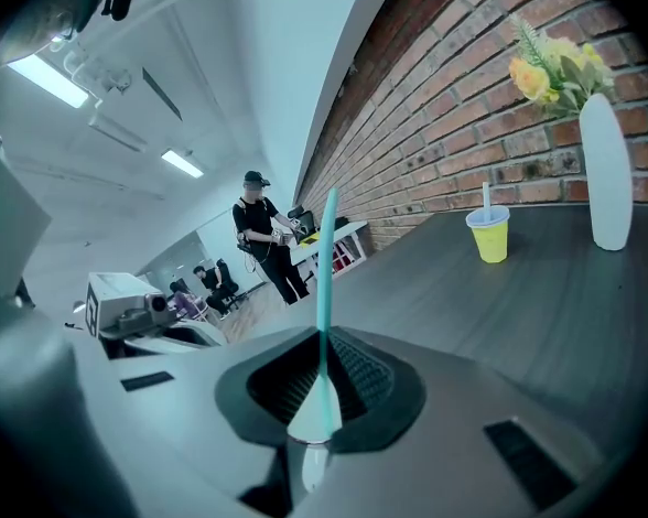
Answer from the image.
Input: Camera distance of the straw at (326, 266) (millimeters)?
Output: Somewhere near 103 millimeters.
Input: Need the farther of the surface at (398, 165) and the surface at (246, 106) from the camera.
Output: The surface at (246, 106) is more distant.
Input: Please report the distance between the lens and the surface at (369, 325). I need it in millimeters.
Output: 272 millimeters, roughly.
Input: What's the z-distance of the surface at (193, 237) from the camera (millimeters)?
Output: I'd estimate 3791 millimeters.
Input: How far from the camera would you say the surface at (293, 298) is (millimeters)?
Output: 1857 millimeters or so.
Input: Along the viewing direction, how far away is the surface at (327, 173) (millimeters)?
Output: I'd estimate 1325 millimeters.
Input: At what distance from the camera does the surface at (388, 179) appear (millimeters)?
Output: The surface at (388, 179) sits about 720 millimeters away.
